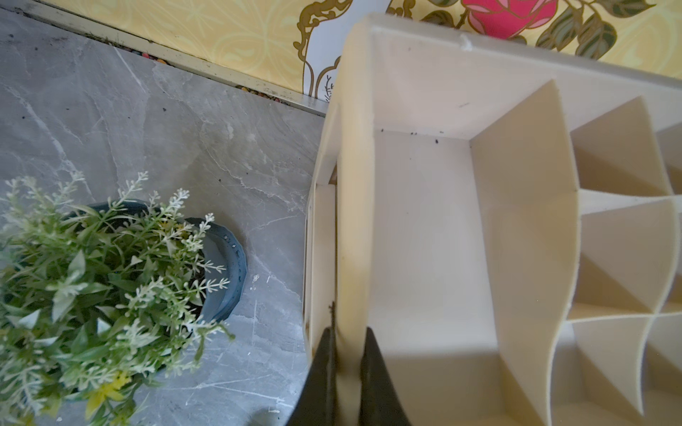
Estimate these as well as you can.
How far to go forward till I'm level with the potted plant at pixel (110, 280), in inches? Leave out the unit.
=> 2.0
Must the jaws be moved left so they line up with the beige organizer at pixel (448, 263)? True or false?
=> False.
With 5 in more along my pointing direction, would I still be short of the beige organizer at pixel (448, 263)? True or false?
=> False.
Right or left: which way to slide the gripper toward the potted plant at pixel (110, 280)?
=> left
